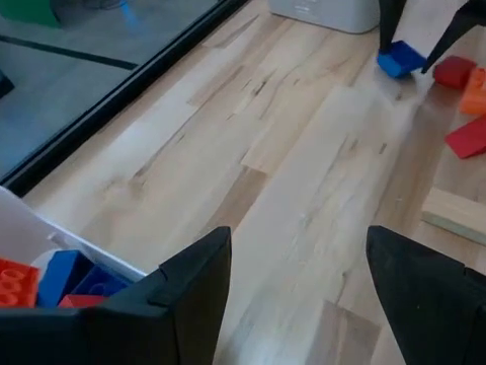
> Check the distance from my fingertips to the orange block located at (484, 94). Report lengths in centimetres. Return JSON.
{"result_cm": 29.7}
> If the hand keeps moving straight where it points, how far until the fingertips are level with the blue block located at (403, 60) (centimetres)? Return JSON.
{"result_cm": 27.7}
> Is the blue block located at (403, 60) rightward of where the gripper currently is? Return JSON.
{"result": true}
